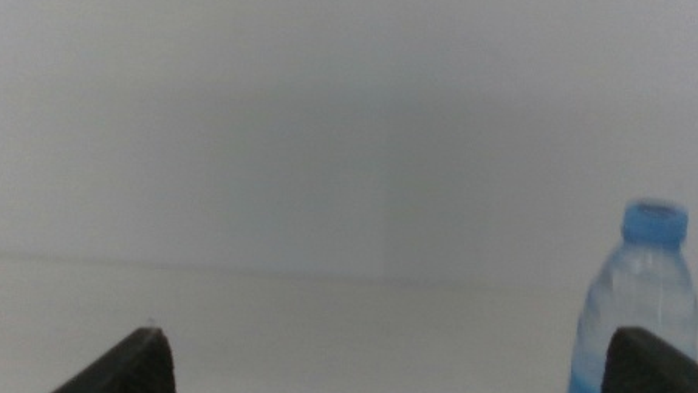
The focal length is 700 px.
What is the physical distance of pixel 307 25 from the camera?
0.588 meters

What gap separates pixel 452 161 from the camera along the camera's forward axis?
2.020 ft

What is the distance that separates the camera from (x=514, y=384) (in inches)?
19.04

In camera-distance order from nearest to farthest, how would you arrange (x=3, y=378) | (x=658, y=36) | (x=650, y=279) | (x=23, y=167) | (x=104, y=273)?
(x=650, y=279) < (x=3, y=378) < (x=658, y=36) < (x=104, y=273) < (x=23, y=167)

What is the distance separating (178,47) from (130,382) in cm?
54.9

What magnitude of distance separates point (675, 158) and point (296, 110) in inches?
12.83

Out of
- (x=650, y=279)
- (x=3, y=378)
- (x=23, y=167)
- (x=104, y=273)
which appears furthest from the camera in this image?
(x=23, y=167)

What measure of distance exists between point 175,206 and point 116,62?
0.141m

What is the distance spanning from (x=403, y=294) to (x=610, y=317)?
0.234 m

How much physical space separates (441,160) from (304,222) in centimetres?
14.1

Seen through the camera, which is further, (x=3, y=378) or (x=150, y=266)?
(x=150, y=266)

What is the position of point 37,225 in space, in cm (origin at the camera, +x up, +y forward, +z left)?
(-2.8, 69.2, 30.5)

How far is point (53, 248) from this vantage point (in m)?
0.658

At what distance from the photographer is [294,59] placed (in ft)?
1.970

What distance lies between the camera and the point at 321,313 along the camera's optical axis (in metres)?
0.564

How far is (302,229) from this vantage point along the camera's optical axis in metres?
0.657

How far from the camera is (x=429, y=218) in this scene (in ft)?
2.092

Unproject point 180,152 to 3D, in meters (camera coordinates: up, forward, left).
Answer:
(0.041, 0.646, 0.155)

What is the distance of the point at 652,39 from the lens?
0.561 m

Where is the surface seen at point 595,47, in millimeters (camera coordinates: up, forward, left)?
(121, 568, -200)

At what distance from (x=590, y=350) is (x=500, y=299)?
0.200m

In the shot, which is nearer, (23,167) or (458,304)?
(458,304)

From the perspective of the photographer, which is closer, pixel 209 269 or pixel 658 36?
pixel 658 36
